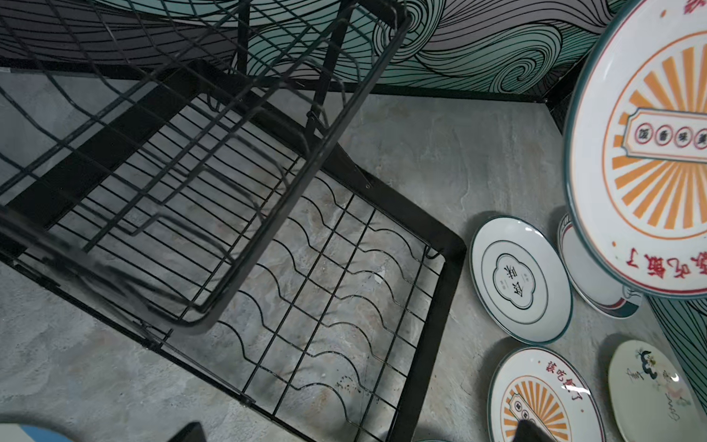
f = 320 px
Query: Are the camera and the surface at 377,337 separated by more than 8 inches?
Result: Yes.
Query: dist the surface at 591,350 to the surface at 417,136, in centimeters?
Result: About 44.6 centimeters apart.
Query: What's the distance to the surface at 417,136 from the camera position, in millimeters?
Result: 569 millimeters from the camera.
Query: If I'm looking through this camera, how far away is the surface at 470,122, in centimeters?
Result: Around 63.5 centimeters.
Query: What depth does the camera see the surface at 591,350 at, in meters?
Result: Approximately 0.502 meters.
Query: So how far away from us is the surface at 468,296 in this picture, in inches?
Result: 18.3 inches or so.
